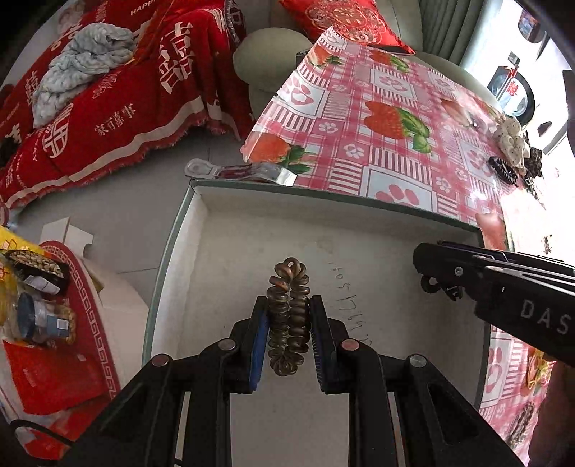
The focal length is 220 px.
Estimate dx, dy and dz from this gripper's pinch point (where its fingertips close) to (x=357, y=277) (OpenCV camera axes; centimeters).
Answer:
(4.4, -1.4, 0.8)

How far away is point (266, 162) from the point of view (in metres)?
0.17

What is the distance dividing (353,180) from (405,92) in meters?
0.22

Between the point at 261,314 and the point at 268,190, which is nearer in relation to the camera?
the point at 261,314

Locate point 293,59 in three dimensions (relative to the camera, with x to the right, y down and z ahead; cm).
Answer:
(0.9, -43.6, 38.3)

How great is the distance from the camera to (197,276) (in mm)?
139

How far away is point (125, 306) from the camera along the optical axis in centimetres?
43.3

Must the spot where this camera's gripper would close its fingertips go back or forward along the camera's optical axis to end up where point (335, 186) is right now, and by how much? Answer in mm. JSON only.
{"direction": "forward", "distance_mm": 41}

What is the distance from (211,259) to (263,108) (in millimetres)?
548

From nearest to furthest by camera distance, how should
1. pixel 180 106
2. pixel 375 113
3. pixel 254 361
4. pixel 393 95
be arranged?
pixel 254 361 → pixel 375 113 → pixel 393 95 → pixel 180 106

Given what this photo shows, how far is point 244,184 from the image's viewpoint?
0.424 feet

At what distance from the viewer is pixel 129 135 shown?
2.090 ft

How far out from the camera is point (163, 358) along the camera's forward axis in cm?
6.5

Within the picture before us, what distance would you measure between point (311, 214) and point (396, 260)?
68 millimetres

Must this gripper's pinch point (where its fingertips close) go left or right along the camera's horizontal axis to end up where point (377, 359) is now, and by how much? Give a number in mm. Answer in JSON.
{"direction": "right", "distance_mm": 32}

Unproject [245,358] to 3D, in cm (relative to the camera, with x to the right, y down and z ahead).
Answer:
(-1.7, 4.2, 7.3)

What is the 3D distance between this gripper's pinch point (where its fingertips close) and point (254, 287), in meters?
0.03

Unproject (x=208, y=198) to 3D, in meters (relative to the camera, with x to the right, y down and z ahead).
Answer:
(-0.053, -0.031, 0.136)

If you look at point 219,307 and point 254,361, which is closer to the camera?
point 254,361

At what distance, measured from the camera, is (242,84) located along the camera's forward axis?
22.84 inches

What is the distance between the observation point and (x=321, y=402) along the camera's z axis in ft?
0.36

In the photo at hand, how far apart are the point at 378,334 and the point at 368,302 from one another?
0.02m

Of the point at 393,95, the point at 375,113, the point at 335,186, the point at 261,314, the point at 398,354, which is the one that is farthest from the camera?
the point at 393,95

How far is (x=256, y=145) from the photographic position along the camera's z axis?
17.9cm

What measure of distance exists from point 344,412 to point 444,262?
10.8 centimetres

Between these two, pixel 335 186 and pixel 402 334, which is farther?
pixel 335 186
